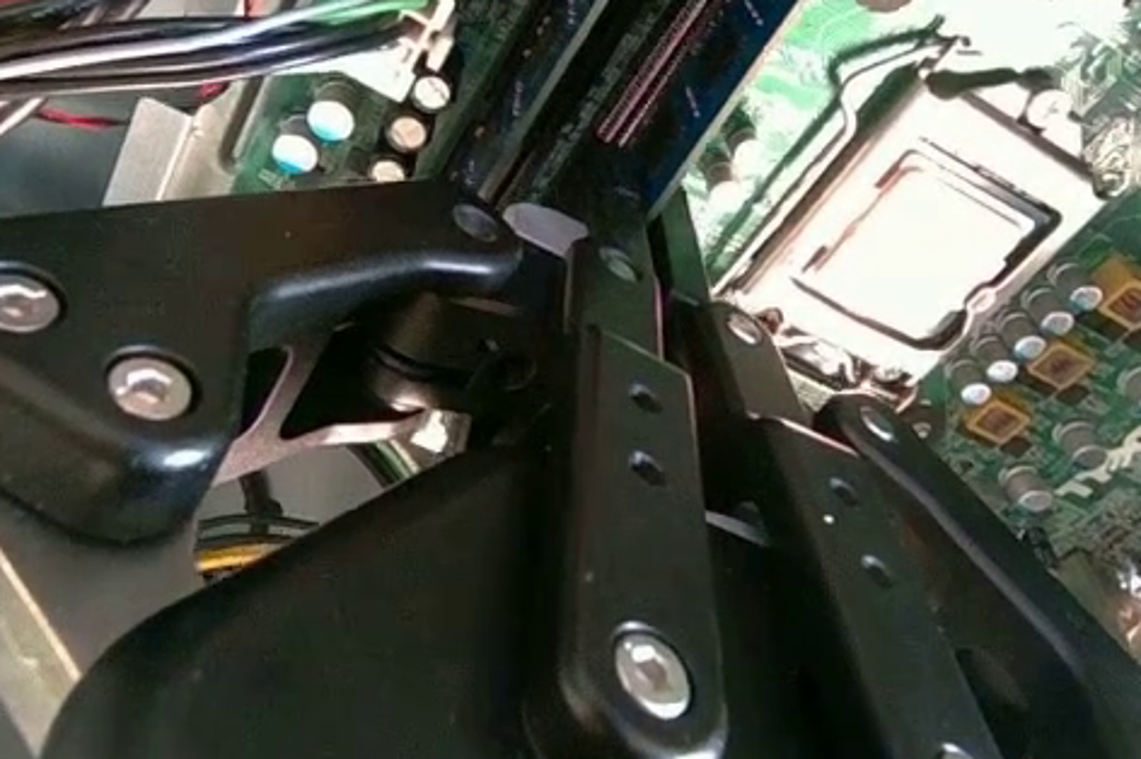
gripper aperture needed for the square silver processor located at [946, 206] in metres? 0.055 m
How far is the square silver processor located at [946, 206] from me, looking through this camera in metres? 0.174 m
